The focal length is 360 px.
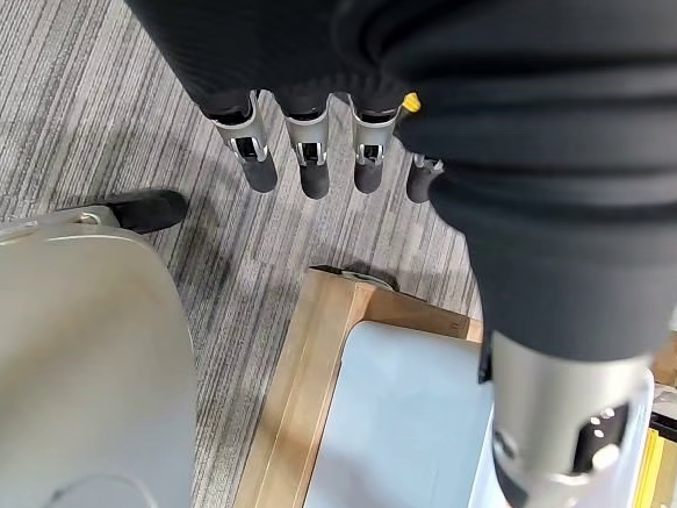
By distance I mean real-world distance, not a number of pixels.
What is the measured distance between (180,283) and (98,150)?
24.1 centimetres

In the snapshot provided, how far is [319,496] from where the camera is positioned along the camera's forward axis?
505mm

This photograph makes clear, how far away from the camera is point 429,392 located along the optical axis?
1.399ft

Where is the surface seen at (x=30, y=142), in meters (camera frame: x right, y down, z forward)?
(-0.453, -0.164, 0.535)

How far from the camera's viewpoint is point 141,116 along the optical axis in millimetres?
602

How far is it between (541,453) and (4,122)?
0.73 m

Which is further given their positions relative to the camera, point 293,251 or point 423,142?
point 293,251

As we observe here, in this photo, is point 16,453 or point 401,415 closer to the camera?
point 16,453

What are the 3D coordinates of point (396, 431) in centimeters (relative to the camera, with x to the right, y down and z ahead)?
(7.2, 22.1, 44.2)

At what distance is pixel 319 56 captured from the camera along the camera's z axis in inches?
2.90

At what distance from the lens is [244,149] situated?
0.483ft

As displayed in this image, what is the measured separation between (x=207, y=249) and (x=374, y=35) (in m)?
0.63

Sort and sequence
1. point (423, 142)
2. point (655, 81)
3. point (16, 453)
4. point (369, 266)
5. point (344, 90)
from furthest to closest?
1. point (369, 266)
2. point (16, 453)
3. point (344, 90)
4. point (423, 142)
5. point (655, 81)

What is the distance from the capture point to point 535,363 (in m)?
0.06

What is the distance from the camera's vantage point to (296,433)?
58.5cm

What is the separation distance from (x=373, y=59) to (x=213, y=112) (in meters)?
0.07

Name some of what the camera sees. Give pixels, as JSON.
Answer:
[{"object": "wooden pallet", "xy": [303, 374]}]

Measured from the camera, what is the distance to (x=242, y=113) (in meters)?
0.12
